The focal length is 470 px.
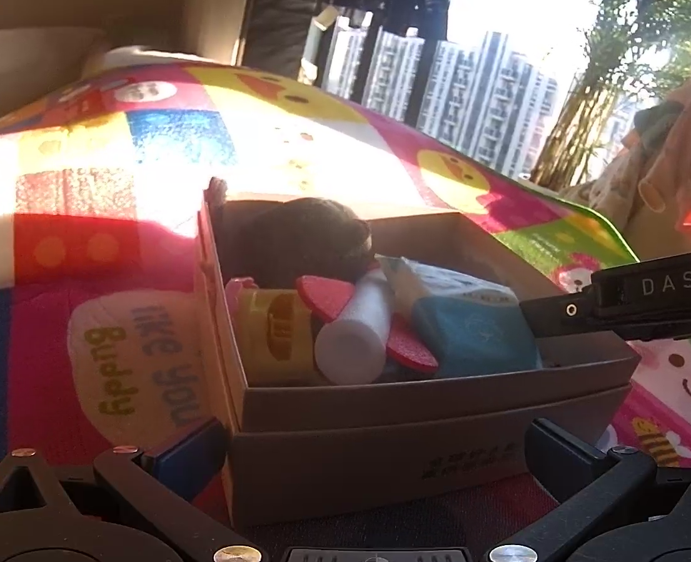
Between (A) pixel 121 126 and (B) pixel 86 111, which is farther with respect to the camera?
(B) pixel 86 111

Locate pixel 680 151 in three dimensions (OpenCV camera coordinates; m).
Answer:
(0.629, -0.259, 0.699)

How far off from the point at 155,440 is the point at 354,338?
0.099 m

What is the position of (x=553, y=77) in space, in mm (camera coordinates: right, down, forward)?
(1072, -1089, 2129)

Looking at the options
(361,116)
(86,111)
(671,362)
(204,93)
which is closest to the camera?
(671,362)

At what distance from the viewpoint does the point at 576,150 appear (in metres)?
1.702

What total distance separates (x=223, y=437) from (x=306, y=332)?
64 mm

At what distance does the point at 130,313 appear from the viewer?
26.3 cm

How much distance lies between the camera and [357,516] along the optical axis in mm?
172

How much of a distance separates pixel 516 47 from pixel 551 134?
0.813m

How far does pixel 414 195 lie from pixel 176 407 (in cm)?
36.0

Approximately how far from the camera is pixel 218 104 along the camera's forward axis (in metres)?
0.451

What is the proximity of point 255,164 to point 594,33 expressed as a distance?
6.151 feet

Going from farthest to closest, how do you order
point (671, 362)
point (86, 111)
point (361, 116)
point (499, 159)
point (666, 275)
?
point (499, 159) > point (361, 116) > point (86, 111) > point (671, 362) > point (666, 275)

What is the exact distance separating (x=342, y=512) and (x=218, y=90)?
1.508ft

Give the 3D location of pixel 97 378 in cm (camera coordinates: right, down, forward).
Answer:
(-12.6, 4.7, 20.9)

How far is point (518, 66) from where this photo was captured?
2.324 m

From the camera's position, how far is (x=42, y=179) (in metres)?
0.295

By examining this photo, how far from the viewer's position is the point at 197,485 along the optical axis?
0.375 ft

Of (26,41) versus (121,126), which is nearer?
(121,126)

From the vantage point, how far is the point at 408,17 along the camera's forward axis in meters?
1.778

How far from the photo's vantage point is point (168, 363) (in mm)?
233

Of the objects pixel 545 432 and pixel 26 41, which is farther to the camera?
pixel 26 41
